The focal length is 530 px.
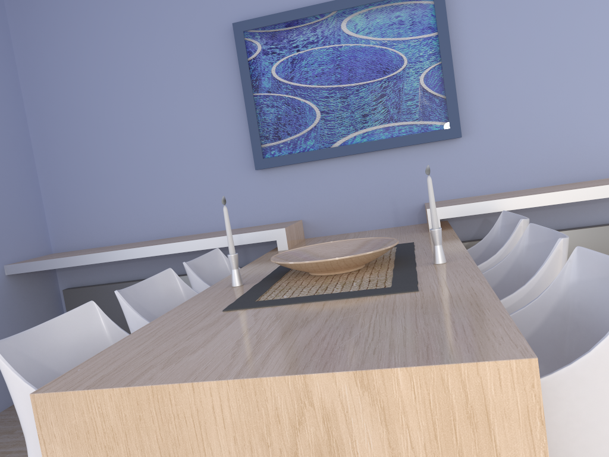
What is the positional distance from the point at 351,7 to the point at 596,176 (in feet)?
5.57

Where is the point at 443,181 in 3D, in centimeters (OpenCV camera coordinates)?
(83, -28, 315)

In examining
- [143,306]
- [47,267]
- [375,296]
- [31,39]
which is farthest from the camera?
[31,39]

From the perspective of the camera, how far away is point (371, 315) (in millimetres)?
1319

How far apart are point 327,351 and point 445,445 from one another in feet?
0.94

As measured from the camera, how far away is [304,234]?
11.0 feet

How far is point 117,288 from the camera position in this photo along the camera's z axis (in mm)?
3574

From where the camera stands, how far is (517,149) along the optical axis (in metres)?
3.05

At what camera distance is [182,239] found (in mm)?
3209

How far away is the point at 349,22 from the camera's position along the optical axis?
3084mm

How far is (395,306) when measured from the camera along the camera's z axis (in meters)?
1.36

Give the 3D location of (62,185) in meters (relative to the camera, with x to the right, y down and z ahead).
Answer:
(-1.68, -0.29, 3.66)

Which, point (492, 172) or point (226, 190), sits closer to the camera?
point (492, 172)

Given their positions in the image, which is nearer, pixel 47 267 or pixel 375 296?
pixel 375 296

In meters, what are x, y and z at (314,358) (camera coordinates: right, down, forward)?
(0.02, 0.26, 1.06)

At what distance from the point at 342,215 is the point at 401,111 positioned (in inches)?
28.1

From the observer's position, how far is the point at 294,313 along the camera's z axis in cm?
146

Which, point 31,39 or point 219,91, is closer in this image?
point 219,91

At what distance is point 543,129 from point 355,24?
1.24 meters

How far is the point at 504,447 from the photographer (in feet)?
3.02

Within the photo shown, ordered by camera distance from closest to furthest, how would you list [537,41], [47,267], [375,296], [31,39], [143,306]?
[375,296]
[143,306]
[537,41]
[47,267]
[31,39]

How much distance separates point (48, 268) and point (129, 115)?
111 centimetres

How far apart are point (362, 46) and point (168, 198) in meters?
1.58
